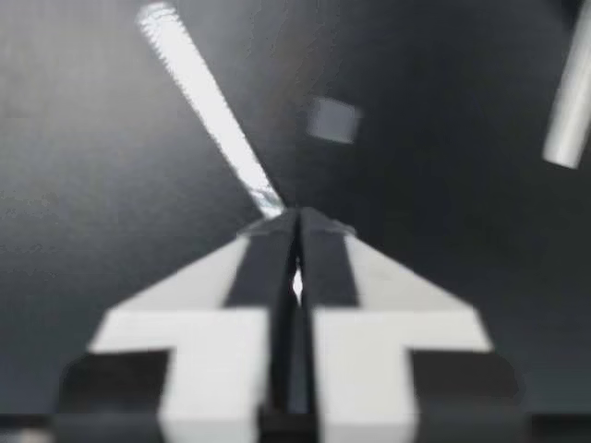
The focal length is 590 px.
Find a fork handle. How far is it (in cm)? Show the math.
Pixel: (208, 92)
Opposite edges: (198, 118), (226, 102)
Apparent span = sqrt((226 - 198)**2 + (118 - 102)**2) = 32 px
Real span ~ 1.6 cm
Depth = focal length * real span / apparent span = 590 * 1.6 / 32 = 29.5 cm
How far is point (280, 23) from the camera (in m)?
0.28
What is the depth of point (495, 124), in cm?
28.7
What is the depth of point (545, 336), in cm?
30.2
